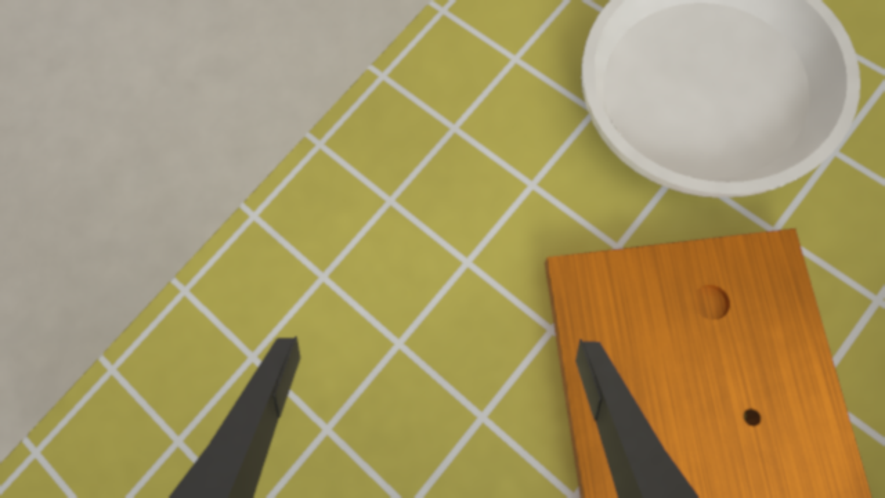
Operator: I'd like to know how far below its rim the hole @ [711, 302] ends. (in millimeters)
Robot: ~4 millimetres
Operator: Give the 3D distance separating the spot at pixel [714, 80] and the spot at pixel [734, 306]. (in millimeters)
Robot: ~101 millimetres
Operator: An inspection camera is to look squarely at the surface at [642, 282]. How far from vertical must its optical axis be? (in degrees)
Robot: ~0 degrees
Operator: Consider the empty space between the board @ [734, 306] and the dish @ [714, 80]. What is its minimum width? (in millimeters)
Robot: ~15 millimetres
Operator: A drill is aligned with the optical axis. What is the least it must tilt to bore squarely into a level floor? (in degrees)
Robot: ~15 degrees
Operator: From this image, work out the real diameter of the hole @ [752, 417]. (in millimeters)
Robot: ~6 millimetres
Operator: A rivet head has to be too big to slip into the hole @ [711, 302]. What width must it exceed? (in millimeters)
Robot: ~14 millimetres
